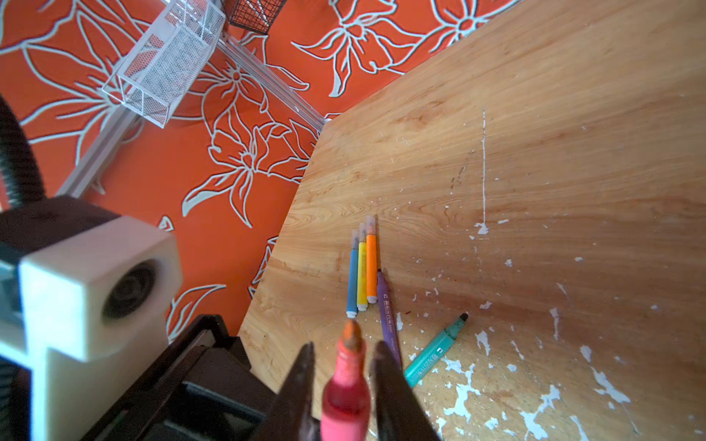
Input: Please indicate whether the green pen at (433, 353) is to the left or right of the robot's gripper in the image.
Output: right
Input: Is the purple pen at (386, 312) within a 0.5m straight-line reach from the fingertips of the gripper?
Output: yep
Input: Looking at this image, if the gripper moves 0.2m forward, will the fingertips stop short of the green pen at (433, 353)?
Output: nope
